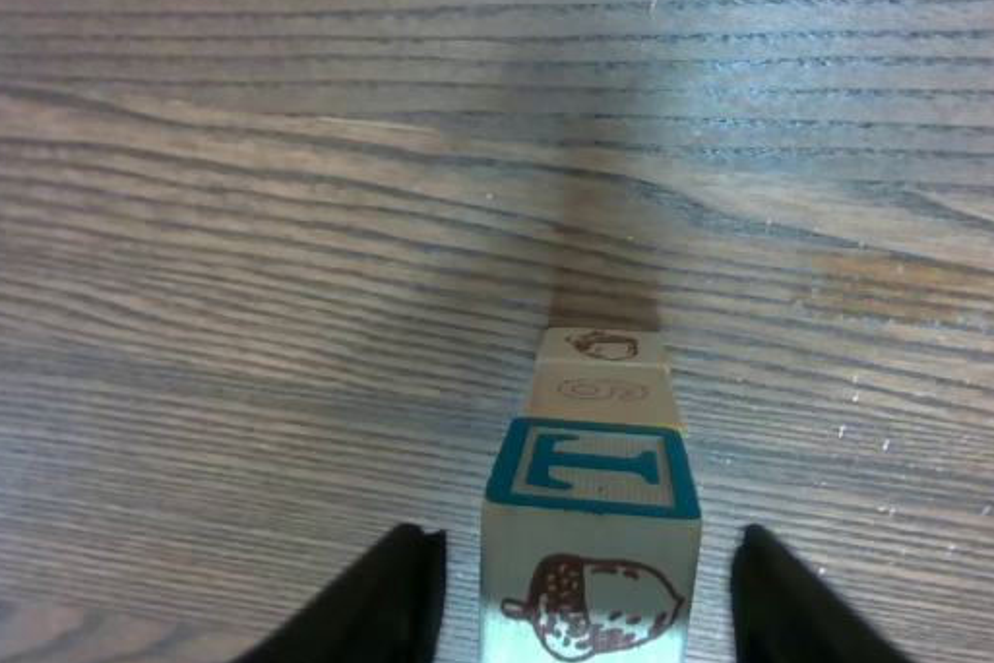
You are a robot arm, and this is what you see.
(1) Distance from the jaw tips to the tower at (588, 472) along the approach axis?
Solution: 6mm
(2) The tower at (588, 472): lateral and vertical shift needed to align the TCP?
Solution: 4mm right and 12mm up
